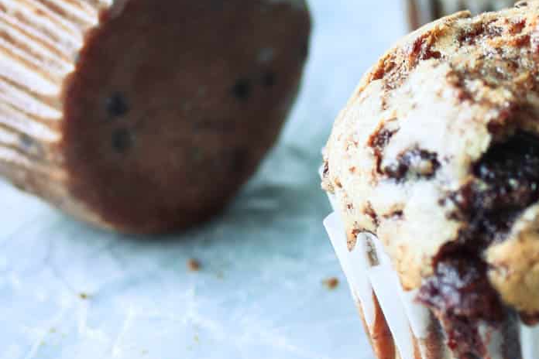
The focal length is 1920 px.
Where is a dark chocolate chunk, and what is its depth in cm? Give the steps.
Location: (505, 185)
Opposite edges: (468, 241), (538, 137)
Span in the image = sqrt((538 - 468)**2 + (241 - 137)**2) = 125 px
True span ~ 1.8 cm
Distance from the camera = focal length * true span / span in the image = 1920 * 1.8 / 125 = 27.6 cm
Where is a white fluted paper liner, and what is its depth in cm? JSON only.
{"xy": [535, 338], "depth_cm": 26.8}
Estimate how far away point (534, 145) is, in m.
0.27
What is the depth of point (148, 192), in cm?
34.5
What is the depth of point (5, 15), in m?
0.32
